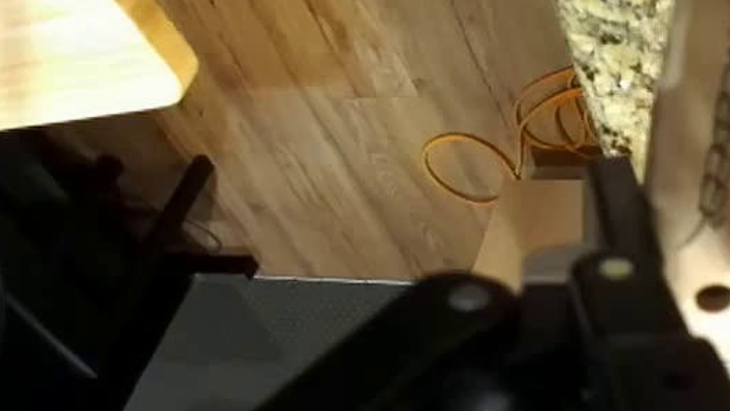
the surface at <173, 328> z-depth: 2.97 metres
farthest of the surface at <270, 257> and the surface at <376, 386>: the surface at <270, 257>
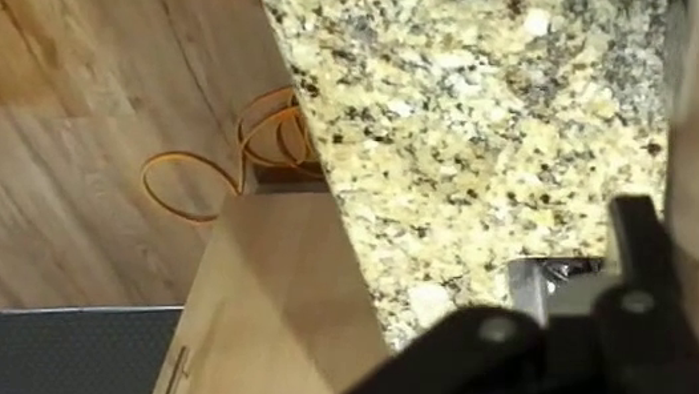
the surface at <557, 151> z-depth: 0.53 metres
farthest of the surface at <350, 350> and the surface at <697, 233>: the surface at <350, 350>
